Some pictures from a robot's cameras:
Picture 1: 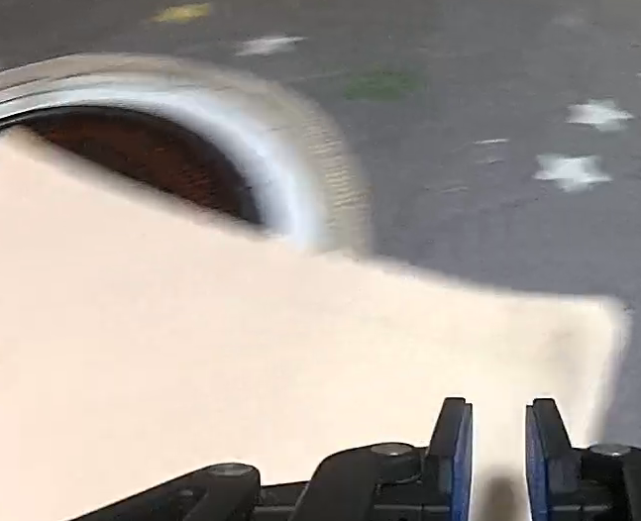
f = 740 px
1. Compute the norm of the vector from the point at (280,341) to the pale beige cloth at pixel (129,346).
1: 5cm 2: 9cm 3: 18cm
1
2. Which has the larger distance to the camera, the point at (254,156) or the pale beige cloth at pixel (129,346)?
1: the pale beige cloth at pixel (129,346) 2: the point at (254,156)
2
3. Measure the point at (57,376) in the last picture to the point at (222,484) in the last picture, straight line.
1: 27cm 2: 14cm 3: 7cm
2
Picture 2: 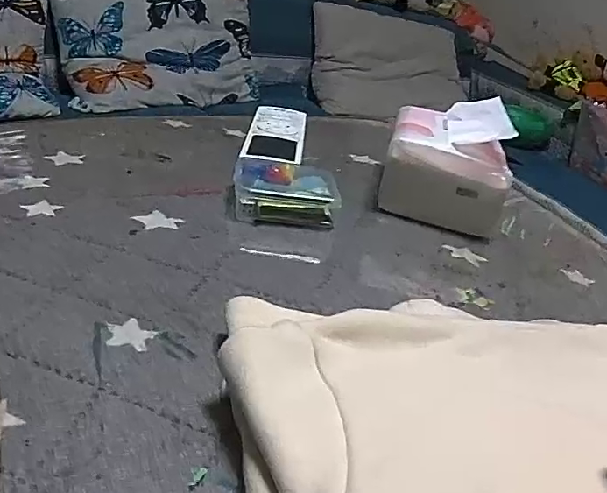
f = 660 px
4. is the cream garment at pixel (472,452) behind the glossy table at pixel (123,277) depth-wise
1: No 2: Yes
1
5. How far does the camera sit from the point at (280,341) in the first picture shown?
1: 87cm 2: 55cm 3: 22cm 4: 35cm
3
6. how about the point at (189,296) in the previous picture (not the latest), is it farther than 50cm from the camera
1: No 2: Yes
1
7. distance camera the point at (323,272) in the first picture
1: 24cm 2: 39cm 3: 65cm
1
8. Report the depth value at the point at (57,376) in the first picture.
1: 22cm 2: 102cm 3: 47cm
1
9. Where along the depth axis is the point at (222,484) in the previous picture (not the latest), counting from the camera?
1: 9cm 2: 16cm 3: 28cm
1
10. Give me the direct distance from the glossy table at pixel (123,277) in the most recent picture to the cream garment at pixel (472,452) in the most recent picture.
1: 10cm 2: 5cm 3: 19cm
3
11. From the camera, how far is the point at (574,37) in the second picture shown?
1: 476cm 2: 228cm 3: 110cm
2
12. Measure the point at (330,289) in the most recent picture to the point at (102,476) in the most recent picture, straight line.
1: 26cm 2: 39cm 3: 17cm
3
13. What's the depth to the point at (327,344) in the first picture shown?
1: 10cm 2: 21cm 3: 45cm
2
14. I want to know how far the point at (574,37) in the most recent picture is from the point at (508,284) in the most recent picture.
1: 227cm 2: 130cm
1
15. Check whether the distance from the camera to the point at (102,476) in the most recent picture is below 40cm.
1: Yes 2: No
1
